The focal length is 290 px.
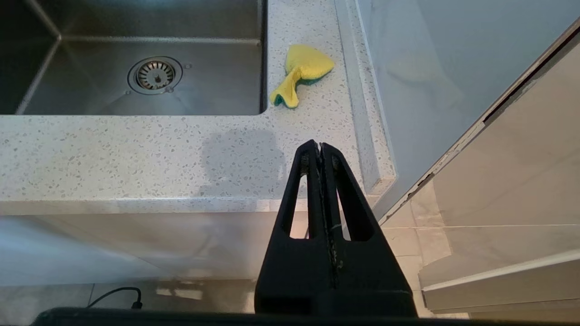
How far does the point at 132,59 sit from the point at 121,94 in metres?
0.10

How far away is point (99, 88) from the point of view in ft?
2.04

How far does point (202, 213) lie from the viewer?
313 millimetres

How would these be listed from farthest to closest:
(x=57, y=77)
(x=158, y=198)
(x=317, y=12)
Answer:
1. (x=57, y=77)
2. (x=317, y=12)
3. (x=158, y=198)

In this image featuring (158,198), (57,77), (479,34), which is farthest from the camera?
(57,77)

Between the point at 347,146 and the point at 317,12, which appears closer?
the point at 347,146

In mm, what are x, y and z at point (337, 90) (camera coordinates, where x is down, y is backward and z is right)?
(-91, -360, 56)

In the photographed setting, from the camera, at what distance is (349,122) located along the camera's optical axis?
33.8cm

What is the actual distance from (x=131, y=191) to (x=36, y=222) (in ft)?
0.45

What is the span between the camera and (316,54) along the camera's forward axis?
36.5 centimetres

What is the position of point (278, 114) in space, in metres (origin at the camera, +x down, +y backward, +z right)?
(-0.058, -0.336, -0.016)

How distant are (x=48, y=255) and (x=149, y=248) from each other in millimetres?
156

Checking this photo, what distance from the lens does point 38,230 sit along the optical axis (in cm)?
33.7

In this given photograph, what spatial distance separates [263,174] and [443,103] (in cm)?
17.4

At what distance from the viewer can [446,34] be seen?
19.3 cm

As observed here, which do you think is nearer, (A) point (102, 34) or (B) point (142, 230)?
(B) point (142, 230)

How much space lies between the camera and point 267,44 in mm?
398

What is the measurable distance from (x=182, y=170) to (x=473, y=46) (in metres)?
0.26

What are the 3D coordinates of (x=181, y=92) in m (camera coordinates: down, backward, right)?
(-0.157, -0.630, -0.239)

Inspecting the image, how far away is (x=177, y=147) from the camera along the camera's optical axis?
0.31 meters

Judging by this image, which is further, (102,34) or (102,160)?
(102,34)

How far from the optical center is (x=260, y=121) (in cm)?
33.1

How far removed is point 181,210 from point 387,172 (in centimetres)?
20.7
